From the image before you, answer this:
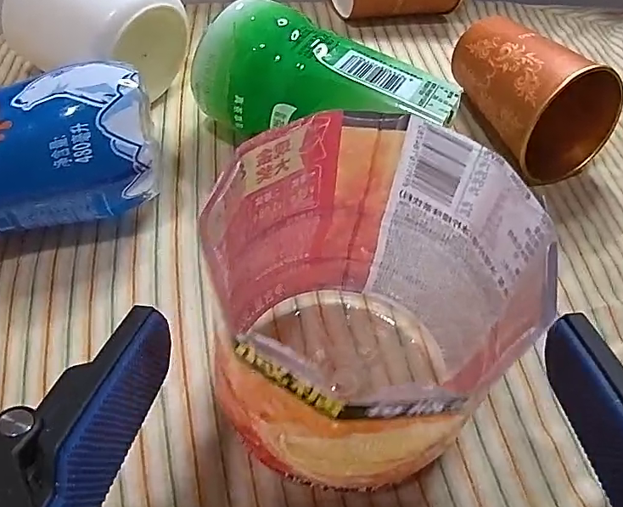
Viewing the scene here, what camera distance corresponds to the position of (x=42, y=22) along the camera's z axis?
0.726ft

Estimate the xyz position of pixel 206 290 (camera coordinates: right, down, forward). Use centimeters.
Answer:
(-4.2, 1.5, 20.6)

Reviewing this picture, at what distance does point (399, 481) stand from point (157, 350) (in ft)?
0.314

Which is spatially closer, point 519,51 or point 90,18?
point 90,18

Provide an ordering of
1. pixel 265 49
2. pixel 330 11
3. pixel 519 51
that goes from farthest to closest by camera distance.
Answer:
pixel 330 11 → pixel 519 51 → pixel 265 49

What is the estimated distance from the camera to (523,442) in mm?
177

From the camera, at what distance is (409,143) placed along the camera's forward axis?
13.1 cm

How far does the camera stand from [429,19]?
1.142 feet

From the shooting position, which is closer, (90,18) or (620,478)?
(620,478)

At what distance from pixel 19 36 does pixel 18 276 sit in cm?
13.5

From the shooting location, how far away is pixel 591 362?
3.45 inches

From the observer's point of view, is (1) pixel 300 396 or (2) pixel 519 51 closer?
(1) pixel 300 396

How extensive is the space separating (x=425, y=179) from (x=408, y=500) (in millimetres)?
110

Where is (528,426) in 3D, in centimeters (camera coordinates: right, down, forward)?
(8.1, 6.9, 18.1)

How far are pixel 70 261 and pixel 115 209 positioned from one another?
0.104ft

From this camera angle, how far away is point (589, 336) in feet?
0.309

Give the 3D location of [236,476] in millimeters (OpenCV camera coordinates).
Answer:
(-26, 76, 165)

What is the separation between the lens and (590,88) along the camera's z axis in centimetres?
24.0

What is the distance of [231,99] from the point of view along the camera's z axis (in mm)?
221

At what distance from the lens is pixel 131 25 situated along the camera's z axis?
0.214m

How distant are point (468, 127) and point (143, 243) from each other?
0.592 ft

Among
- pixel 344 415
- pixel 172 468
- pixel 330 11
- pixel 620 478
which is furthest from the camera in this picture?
pixel 330 11

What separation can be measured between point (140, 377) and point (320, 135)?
7.4 cm
